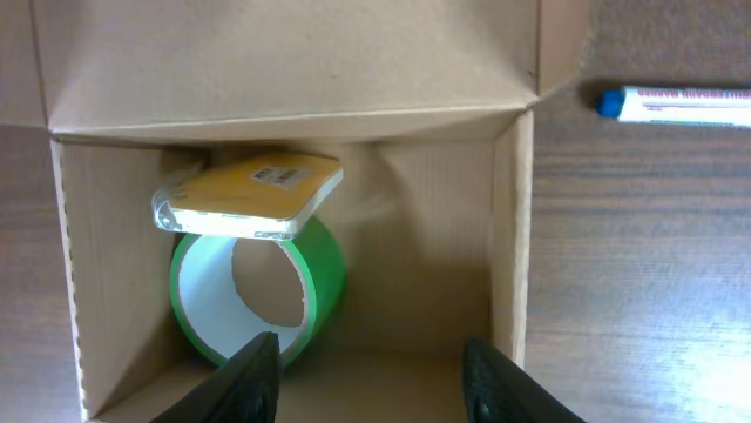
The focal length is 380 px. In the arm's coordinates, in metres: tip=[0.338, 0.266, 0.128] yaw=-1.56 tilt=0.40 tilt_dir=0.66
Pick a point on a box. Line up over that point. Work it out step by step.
Box: pixel (394, 86)
Spot straight below the gripper: (429, 243)
Error right in the image ≈ -0.002 m
Error up in the image ≈ 0.071 m
Image right, in the arm's axes = (cos(yaw), sin(yaw)) = (cos(-1.56), sin(-1.56)) = (0.011, -1.000)
Image up, in the arm's axes = (-sin(yaw), cos(yaw)) = (1.000, 0.011)
Move = error right × image right + error up × image up = -0.002 × (0.011, -1.000) + 0.071 × (1.000, 0.011) = (0.071, 0.003) m
Goal = tip + move = (0.338, 0.266) + (0.071, 0.003) = (0.409, 0.269) m
Distance to move = √(0.071² + 0.003²) = 0.071 m
Lined up before the move (within 0.02 m)? 0.071 ≥ 0.02, so no
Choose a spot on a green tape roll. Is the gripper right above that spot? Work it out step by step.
Green tape roll: pixel (220, 323)
Spot straight below the gripper: (429, 243)
Error right in the image ≈ -0.121 m
Error up in the image ≈ -0.049 m
Image right, in the arm's axes = (cos(yaw), sin(yaw)) = (cos(-1.56), sin(-1.56)) = (0.011, -1.000)
Image up, in the arm's axes = (-sin(yaw), cos(yaw)) = (1.000, 0.011)
Move = error right × image right + error up × image up = -0.121 × (0.011, -1.000) + (-0.049) × (1.000, 0.011) = (-0.050, 0.120) m
Goal = tip + move = (0.338, 0.266) + (-0.050, 0.120) = (0.288, 0.386) m
Distance to move = √((-0.050)² + 0.120²) = 0.130 m
Lined up (within 0.02 m)? 0.130 ≥ 0.02, so no
